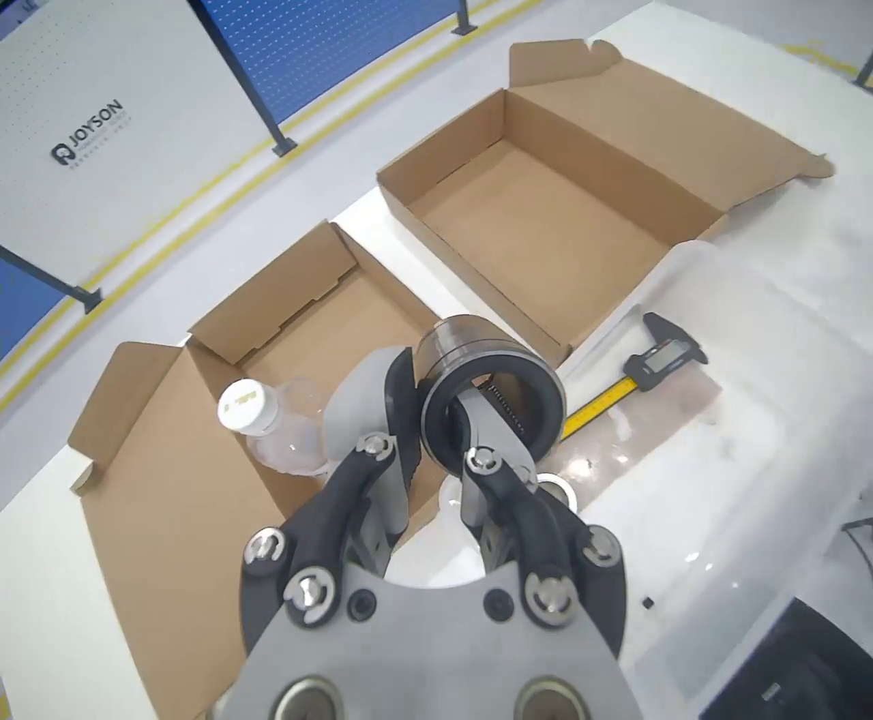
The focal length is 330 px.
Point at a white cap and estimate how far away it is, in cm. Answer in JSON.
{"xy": [249, 403], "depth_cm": 17.8}
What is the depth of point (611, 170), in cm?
36.2
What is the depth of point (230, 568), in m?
0.284
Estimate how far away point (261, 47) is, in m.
1.562
